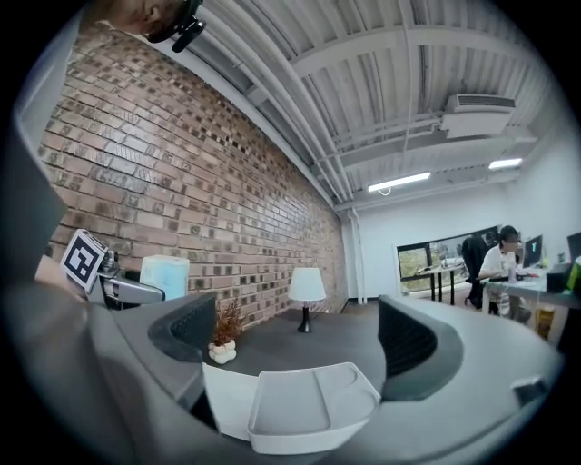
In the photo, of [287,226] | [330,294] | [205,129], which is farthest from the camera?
[330,294]

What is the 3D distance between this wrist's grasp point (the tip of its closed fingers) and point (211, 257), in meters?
0.636

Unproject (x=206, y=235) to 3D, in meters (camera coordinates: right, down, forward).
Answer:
(-0.418, 0.028, 0.604)

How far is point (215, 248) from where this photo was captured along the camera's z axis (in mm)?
635

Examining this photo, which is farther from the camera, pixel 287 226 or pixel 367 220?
pixel 367 220

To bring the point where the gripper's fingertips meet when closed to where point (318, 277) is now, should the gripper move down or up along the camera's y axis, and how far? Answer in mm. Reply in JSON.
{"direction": "down", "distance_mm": 203}

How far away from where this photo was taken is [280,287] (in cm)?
102.0

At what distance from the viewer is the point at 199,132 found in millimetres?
598

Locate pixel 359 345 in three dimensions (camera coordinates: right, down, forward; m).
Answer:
(0.289, 0.495, 0.446)

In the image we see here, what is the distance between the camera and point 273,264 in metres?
1.010

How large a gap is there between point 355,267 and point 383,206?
1800mm

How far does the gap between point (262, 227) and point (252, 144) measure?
2.301 feet

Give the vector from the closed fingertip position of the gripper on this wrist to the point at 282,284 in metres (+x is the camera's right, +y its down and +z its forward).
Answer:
(-0.070, 0.389, 0.949)

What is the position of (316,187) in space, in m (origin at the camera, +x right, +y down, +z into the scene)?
(0.418, -0.735, 2.299)

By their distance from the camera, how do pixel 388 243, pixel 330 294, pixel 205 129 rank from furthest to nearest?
pixel 388 243, pixel 330 294, pixel 205 129

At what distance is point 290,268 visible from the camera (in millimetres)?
1195

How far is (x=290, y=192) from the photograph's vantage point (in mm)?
1443

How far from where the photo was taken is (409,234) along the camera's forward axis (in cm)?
279.4

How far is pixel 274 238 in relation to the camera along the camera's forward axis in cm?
107.7

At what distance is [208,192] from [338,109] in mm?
1869

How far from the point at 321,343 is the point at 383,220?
359.3 centimetres

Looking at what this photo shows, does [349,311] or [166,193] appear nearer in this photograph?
[166,193]

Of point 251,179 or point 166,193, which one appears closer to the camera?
point 166,193

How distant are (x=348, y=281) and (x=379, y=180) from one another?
8.943 ft

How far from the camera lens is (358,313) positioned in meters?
2.360

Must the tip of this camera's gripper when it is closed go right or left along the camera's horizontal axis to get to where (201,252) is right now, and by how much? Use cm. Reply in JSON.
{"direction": "left", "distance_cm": 41.8}

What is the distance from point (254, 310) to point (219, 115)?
132.9 centimetres
